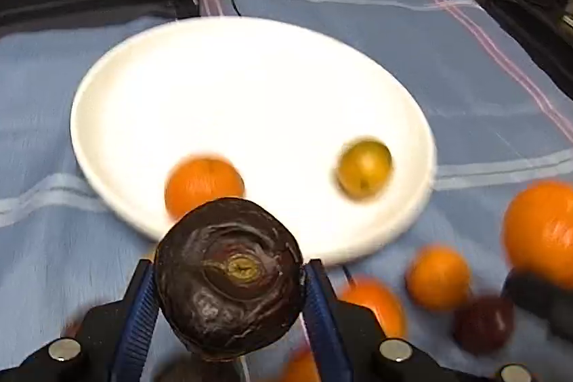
Across the image, toward the orange at <552, 229>, which way does the dark brown fruit at <228, 265> need to go? Left or right?
Right
In the wrist camera image, which vertical direction is the orange at <552, 229> from the white plate at <269, 97>? Reply with down or up.
Down
The white plate at <269, 97> stays put; if you carried the orange at <552, 229> there, would you move it right or left across the image?
Left
In the robot's view, is the dark brown fruit at <228, 265> narrower than 2 centimetres?
No
